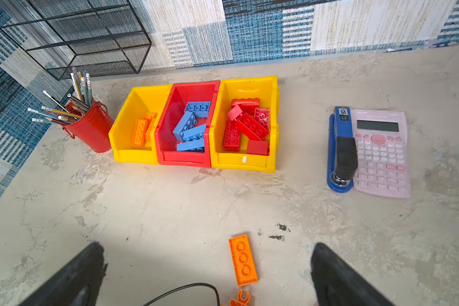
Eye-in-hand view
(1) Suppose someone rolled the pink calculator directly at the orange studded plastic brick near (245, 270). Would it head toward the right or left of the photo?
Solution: left
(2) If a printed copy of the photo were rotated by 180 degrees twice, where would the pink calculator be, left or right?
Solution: right
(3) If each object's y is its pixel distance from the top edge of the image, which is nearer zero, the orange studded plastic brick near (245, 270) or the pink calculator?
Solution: the pink calculator
